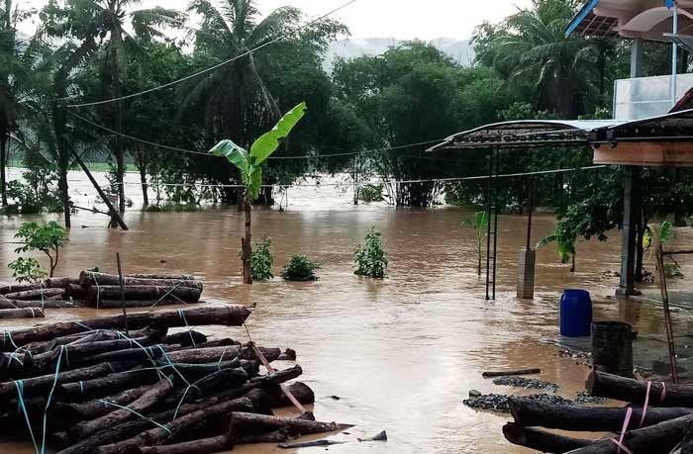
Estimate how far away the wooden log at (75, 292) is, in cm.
1367.2
